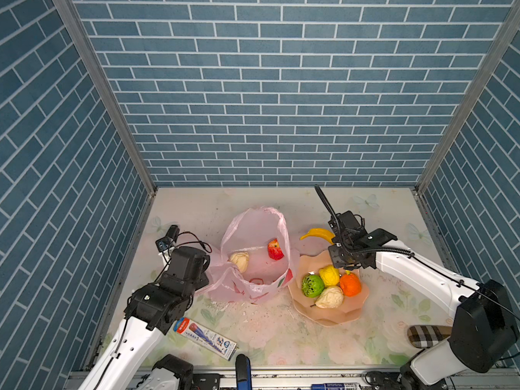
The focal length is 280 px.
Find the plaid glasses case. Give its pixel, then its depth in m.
(419, 336), 0.811 m
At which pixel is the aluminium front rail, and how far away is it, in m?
(331, 388), 0.744 m
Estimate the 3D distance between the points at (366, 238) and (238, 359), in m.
0.465
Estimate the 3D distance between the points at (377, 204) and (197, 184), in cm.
78.6
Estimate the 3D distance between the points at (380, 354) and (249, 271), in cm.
46.8
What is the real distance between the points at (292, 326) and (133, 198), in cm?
78.9
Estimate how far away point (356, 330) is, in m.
0.857
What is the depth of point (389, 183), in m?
1.267
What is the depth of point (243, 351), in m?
0.817
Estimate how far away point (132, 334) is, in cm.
46.1
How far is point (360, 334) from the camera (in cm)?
84.6
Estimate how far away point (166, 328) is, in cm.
50.4
